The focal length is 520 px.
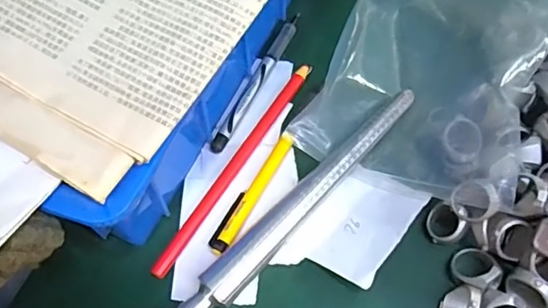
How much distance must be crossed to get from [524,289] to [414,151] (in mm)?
99

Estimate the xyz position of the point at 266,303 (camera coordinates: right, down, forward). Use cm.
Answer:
(-0.4, 8.5, 29.8)

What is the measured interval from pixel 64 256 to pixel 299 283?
5.36 inches

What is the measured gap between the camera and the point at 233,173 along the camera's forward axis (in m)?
0.324

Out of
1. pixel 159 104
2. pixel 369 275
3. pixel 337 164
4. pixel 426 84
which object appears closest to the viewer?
pixel 159 104

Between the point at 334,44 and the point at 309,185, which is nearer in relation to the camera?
the point at 309,185

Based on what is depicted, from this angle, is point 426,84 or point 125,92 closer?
point 125,92

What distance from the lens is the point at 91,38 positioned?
255mm

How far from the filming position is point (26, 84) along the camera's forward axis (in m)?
0.244

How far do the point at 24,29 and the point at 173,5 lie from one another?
0.244ft

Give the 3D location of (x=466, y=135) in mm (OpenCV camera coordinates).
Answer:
(118, -12, 322)

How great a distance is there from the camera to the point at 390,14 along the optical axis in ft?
1.260

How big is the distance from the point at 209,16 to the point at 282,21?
129 mm

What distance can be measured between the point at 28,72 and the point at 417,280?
0.776ft

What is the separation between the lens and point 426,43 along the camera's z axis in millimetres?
376

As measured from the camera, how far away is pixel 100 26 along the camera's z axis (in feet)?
0.847

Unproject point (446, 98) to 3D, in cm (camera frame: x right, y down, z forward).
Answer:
(11.6, -3.7, 35.3)

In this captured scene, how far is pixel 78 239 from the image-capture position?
11.88 inches

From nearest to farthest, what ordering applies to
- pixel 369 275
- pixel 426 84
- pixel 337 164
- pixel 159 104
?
1. pixel 159 104
2. pixel 369 275
3. pixel 337 164
4. pixel 426 84

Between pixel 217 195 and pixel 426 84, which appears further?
pixel 426 84

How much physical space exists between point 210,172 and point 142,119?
0.341 ft

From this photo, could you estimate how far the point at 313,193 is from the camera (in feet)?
1.015

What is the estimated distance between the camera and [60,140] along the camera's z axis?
23.3cm
